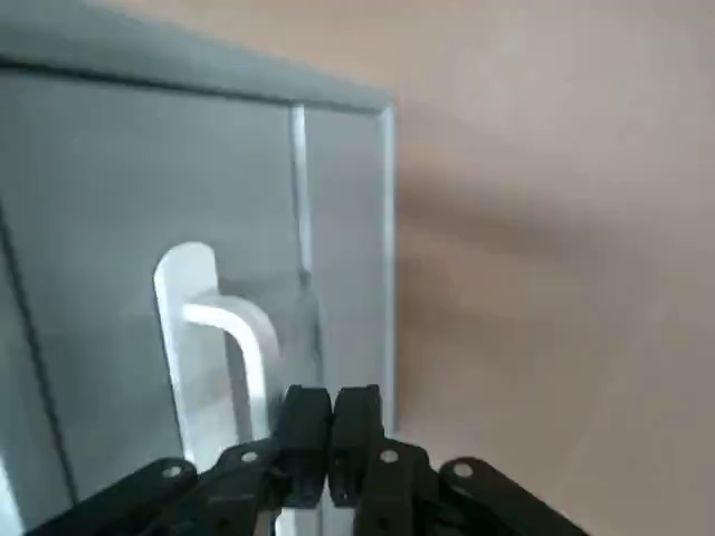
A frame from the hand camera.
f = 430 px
### If I'm looking through this camera, how far away is the pale bar handle seen at (213, 324)?
0.154 m

### Which of the spot at pixel (569, 424) and the spot at pixel (505, 112) is at the front, depth-wise?
The spot at pixel (505, 112)

### The pale bar handle seen at (213, 324) and the spot at pixel (505, 112): distance?
0.283 m

